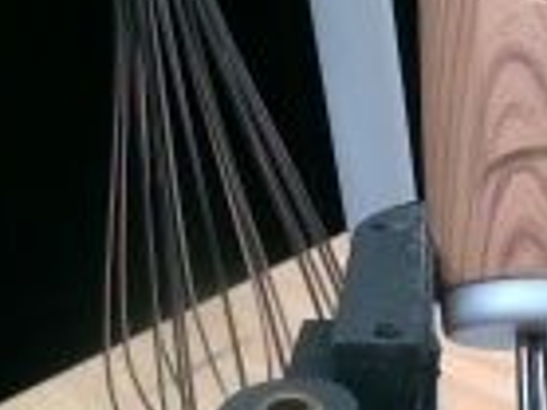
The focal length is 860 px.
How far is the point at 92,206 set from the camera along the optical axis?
1.32m

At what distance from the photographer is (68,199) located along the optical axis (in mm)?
1304

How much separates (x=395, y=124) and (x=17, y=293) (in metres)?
1.16

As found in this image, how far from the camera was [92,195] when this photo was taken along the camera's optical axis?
132.2cm

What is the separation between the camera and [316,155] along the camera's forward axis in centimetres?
152.1

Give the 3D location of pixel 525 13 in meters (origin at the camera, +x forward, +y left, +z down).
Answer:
(0.101, -0.030, -0.023)

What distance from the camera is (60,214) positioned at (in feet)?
4.27

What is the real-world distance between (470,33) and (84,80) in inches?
47.64

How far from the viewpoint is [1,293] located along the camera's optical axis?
128.6cm

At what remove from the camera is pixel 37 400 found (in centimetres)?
58.2

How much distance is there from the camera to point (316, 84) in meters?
1.49

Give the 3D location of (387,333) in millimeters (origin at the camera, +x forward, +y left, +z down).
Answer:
(77, -10, 12)

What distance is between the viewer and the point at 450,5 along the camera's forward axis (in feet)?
0.35

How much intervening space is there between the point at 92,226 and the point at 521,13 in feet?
4.15

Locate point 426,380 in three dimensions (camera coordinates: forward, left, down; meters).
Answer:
(0.077, -0.014, 0.016)
